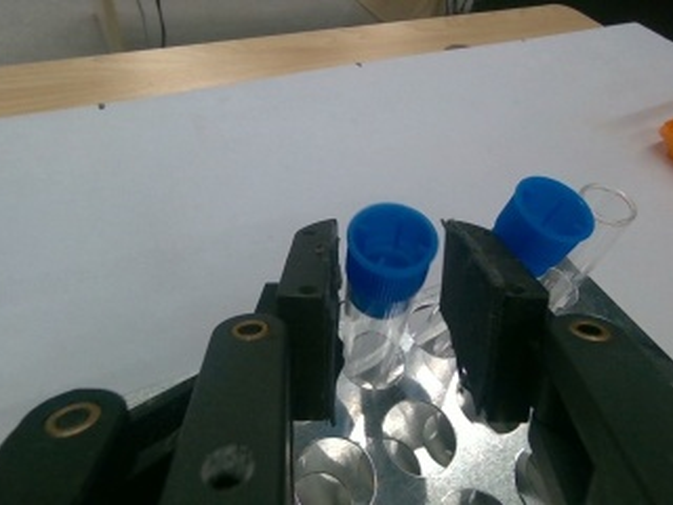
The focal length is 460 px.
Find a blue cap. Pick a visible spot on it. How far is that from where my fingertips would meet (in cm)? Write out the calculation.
Where the fingertips would meet: pixel (383, 282), depth ≈ 11.4 cm
Blue cap: pixel (392, 236), depth ≈ 7.8 cm
Forward = object depth - fingertip depth = 7.8 - 11.4 = -3.6 cm
Right of the fingertips ≈ -0.1 cm
Down from the fingertips ≈ -1.0 cm
Distance = √(forward² + right² + down²) = √((-3.6)² + (-0.1)² + (-1.0)²) = 3.7 cm
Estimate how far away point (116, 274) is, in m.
0.214
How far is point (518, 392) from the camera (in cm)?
7.9
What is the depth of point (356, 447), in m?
0.109
